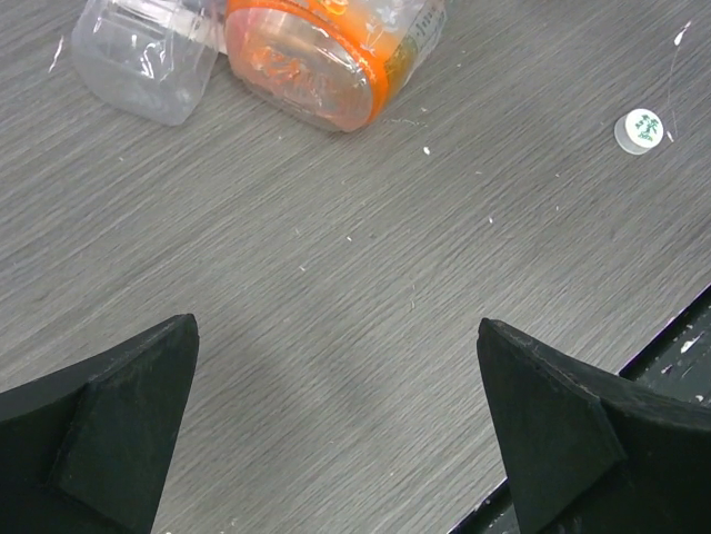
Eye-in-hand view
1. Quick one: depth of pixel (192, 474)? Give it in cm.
26.0
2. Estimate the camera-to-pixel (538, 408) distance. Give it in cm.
10.6
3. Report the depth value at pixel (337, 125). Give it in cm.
29.6
